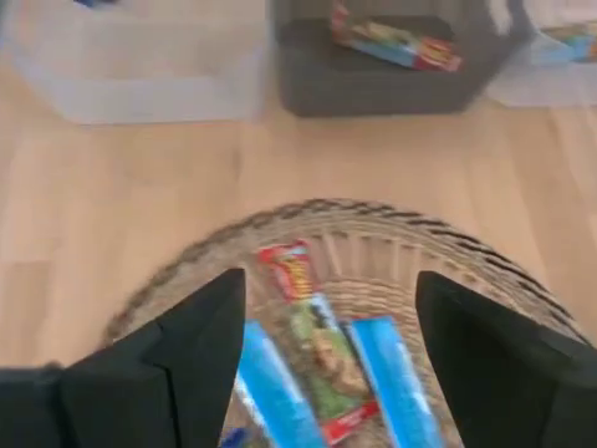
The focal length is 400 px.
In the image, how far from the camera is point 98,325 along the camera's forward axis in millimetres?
268

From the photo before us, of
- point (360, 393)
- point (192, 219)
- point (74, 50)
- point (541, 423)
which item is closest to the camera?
point (541, 423)

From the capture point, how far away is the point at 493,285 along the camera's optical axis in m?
0.30

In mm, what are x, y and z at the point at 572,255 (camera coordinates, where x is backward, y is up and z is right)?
(-314, -25, 215)

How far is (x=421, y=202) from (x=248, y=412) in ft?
0.67

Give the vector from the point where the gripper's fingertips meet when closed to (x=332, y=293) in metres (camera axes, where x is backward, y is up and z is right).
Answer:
(-0.174, -0.031, 0.015)

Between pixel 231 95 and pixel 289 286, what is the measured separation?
159 millimetres

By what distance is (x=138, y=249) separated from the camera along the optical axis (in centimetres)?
29.3

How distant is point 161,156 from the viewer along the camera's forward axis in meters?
0.33

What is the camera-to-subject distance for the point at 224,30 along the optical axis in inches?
14.99

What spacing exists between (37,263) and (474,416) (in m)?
0.31

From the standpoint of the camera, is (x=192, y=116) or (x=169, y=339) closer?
(x=169, y=339)

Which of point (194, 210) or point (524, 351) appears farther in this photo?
point (194, 210)

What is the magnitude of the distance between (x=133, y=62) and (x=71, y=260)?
0.618ft

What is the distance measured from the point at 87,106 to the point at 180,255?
0.480 ft

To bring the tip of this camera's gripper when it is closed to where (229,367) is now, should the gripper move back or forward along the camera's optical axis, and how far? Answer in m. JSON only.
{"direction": "back", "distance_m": 0.020}

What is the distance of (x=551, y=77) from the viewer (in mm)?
376

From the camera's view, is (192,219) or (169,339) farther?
(192,219)

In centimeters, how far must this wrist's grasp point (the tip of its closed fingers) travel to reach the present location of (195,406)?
5.1

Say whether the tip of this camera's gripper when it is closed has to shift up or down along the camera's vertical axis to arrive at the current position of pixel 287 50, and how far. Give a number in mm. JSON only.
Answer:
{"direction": "up", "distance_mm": 142}

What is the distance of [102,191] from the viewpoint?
1.020ft

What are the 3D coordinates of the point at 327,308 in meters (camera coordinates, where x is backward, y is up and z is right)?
(-0.277, -0.058, 0.020)

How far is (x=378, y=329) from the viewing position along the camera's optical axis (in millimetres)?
264

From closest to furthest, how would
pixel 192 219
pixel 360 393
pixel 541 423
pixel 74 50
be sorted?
pixel 541 423, pixel 360 393, pixel 192 219, pixel 74 50

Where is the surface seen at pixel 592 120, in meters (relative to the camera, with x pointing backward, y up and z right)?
(-0.367, 0.095, 0.270)

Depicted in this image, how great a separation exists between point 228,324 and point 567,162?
0.37 meters

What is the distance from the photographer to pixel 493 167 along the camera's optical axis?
34.2cm
